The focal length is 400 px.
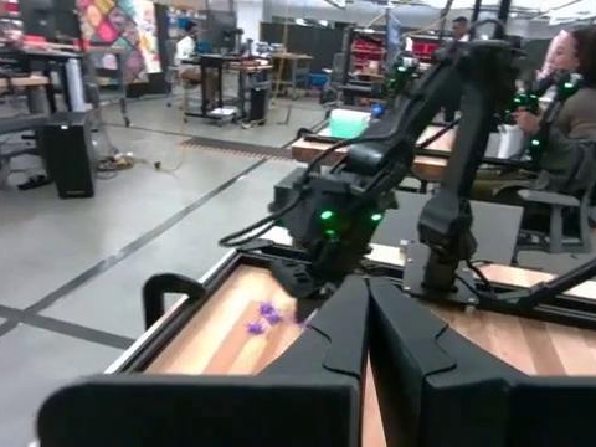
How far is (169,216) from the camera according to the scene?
3.056 meters

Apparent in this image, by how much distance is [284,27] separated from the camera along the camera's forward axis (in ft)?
17.701

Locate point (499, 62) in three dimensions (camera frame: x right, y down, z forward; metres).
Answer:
(0.267, -0.213, 0.508)

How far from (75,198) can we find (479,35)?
345.7cm

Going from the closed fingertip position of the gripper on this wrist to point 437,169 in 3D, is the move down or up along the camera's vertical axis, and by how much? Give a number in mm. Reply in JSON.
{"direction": "up", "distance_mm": 238}

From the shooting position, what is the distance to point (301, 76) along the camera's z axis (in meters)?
5.631

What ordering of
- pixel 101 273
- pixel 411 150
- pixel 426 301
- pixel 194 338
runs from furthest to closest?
1. pixel 101 273
2. pixel 426 301
3. pixel 194 338
4. pixel 411 150

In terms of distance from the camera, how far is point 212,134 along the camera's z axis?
5346 mm

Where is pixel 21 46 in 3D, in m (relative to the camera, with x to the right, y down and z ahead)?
(-2.381, -1.534, 3.693)

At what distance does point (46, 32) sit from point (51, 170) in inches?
57.46

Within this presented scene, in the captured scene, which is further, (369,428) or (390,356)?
(369,428)

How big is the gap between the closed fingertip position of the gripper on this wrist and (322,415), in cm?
7.6

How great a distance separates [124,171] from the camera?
156.05 inches

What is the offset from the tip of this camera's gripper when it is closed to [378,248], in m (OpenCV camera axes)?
(0.149, 0.033, 0.724)

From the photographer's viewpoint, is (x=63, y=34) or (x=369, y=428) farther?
(x=63, y=34)

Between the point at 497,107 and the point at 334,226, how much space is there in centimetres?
30.2

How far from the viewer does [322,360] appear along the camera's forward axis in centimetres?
6.1

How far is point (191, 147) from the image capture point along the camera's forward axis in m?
4.897

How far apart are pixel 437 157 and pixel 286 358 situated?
1.736 metres

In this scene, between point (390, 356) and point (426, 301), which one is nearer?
point (390, 356)

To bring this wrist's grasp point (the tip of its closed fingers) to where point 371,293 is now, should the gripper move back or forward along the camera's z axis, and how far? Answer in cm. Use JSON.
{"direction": "back", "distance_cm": 1.9}

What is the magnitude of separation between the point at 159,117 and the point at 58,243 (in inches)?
151.54

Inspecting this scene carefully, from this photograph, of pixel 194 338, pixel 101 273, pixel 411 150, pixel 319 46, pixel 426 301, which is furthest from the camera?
pixel 319 46

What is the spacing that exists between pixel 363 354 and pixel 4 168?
4.407m

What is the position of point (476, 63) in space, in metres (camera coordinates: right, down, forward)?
(0.234, -0.210, 0.507)

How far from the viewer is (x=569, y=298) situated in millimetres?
652

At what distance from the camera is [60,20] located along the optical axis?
3.826 meters
